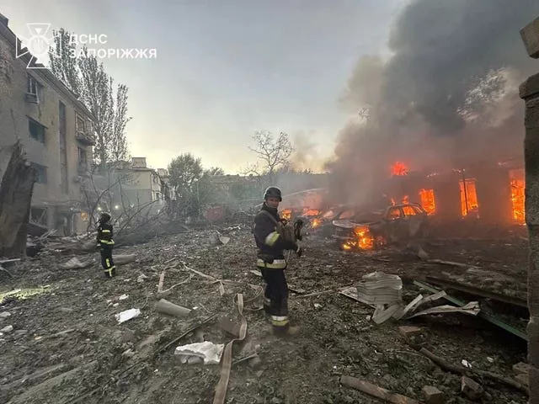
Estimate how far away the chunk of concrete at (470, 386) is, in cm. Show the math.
Edge pixels: (460, 381), (481, 396)
Real size ~ 22.3 cm
Apparent size = sqrt((481 - 460)**2 + (396 - 381)**2) = 26 px
Focal length ~ 260 px
Depth = focal length * real size / apparent size = 260 * 22.3 / 26 = 223.0 cm
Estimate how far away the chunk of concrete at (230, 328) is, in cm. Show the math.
Edge pixels: (218, 321), (238, 333)
Real size ~ 30.4 cm
Apparent size = sqrt((238 - 218)**2 + (333 - 321)**2) = 23 px
Depth = focal length * real size / apparent size = 260 * 30.4 / 23 = 343.7 cm
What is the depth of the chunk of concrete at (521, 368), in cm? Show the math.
Edge pixels: (512, 367), (529, 367)
Real size ~ 16.6 cm
Apparent size = 529 - 512 = 17 px
Depth = focal length * real size / apparent size = 260 * 16.6 / 17 = 253.9 cm
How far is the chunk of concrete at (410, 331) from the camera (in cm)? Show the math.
Edge pixels: (398, 330), (422, 330)
Real size ~ 29.3 cm
Apparent size = 422 - 398 = 24 px
Depth = focal length * real size / apparent size = 260 * 29.3 / 24 = 317.4 cm
